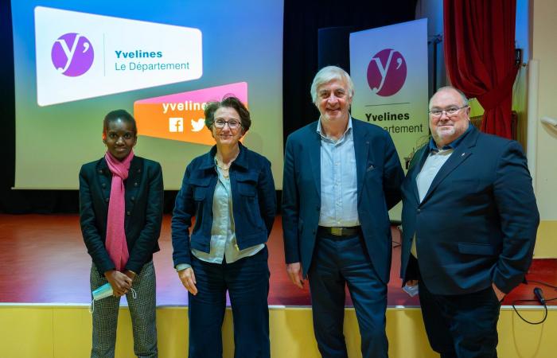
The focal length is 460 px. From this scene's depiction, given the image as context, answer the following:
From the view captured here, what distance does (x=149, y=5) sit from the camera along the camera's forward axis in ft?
17.2

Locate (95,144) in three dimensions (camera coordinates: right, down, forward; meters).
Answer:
(-2.22, -0.42, 5.57)

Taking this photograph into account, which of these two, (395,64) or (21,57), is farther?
(21,57)

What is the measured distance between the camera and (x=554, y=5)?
3207mm

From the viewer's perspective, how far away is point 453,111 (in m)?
1.67

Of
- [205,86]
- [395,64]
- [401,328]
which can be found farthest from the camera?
[205,86]

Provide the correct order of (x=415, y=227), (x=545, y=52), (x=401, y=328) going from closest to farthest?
(x=415, y=227) → (x=401, y=328) → (x=545, y=52)

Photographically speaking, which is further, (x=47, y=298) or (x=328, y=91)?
(x=47, y=298)

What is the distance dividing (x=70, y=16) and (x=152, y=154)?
1816mm

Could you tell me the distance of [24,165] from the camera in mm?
5711

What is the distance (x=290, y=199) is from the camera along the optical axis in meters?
1.93

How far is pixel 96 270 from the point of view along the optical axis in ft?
6.57

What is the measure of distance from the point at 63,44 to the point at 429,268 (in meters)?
5.02

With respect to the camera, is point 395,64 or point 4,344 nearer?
point 4,344

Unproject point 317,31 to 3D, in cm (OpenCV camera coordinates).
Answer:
(49, -188, 582)

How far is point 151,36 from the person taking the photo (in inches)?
203

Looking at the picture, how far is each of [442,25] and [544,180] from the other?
227cm

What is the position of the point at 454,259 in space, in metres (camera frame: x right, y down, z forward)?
(0.64, 0.29, 1.66)

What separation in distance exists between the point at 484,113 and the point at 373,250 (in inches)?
84.0

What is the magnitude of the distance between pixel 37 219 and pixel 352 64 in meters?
4.32

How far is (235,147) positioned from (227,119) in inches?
6.0

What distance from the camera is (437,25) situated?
5031 millimetres

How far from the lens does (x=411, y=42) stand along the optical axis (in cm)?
440
